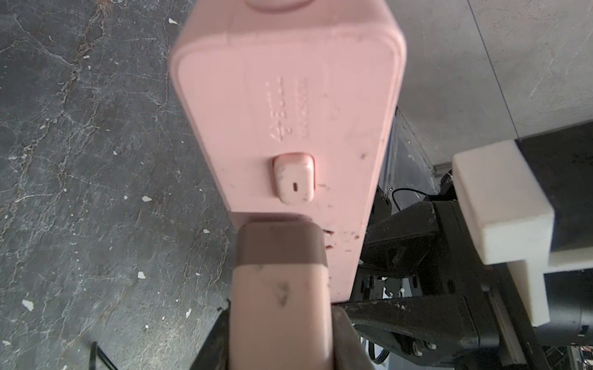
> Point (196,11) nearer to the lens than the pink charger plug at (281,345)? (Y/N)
Y.
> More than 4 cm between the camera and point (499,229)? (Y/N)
Y.
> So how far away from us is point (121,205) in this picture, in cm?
20.5 cm.
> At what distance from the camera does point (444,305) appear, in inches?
6.0 in.
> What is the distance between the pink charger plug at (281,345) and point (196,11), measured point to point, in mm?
69 mm.
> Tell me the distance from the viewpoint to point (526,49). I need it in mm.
479 mm.
